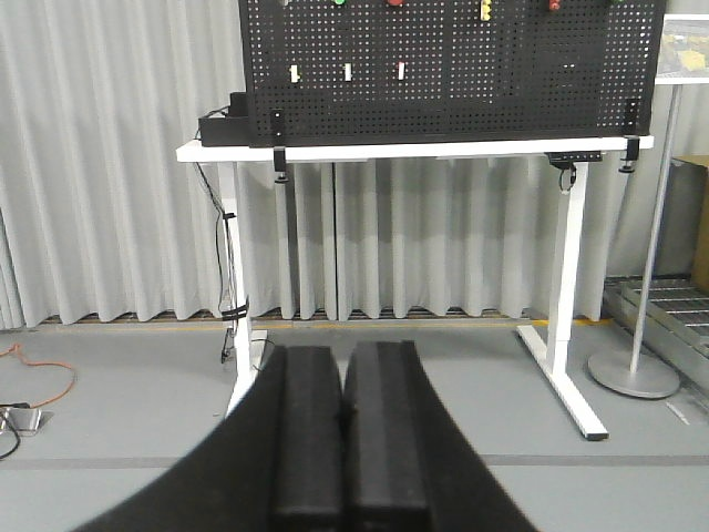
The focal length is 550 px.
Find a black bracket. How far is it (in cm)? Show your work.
Pixel: (277, 115)
Endpoints: (277, 109), (281, 183)
Apparent size = sqrt((281 - 277)**2 + (183 - 109)**2) = 74 px
Real size ~ 18.0 cm
Distance = focal length * real size / apparent size = 550 * 18.0 / 74 = 133.8 cm
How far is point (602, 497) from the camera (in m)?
1.346
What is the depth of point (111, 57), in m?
1.997
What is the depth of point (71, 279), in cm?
224.4
